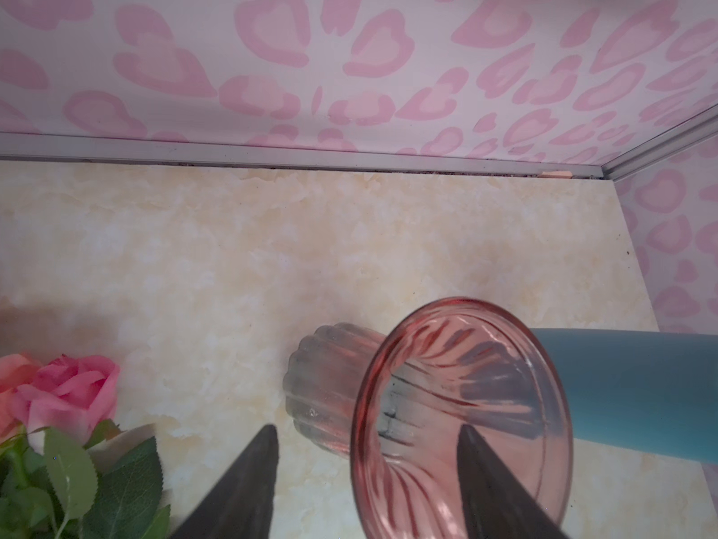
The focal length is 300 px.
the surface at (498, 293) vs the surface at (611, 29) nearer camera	the surface at (611, 29)
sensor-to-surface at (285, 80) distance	28 centimeters
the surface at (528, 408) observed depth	13 centimeters
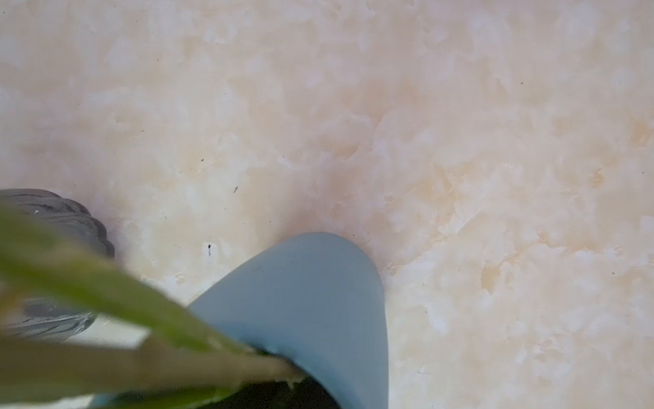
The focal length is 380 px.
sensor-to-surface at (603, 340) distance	27 centimeters
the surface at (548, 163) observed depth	29 centimeters
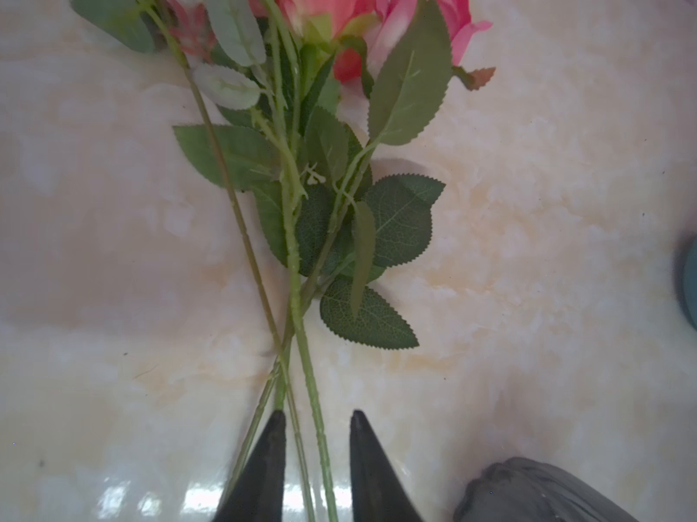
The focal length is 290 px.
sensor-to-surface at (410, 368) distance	19 centimeters
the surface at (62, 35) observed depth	13 centimeters
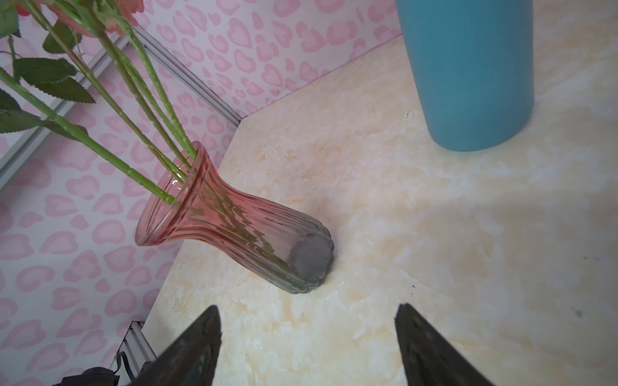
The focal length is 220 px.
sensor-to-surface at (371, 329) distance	24 centimeters
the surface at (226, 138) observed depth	89 centimeters
